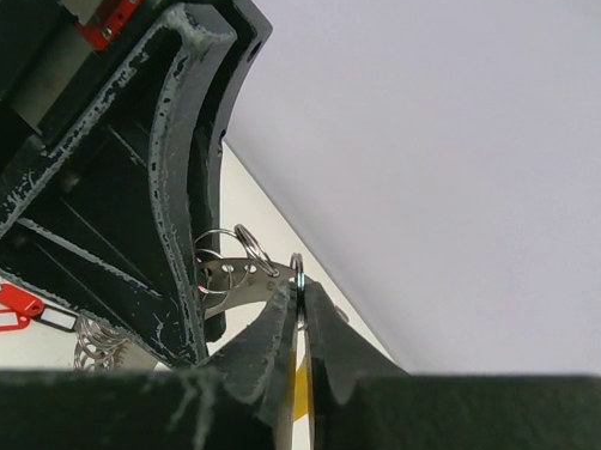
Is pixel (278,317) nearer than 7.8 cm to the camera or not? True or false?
false

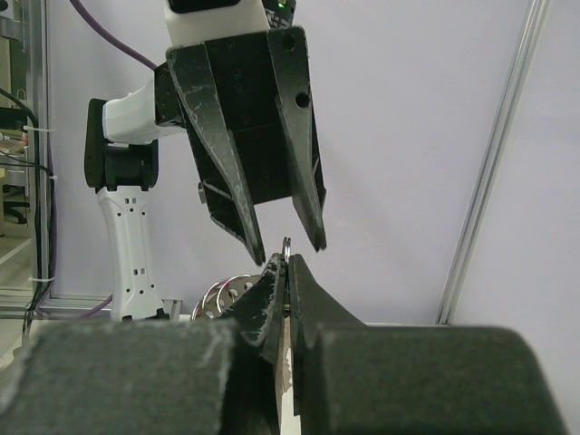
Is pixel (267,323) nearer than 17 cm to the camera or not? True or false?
true

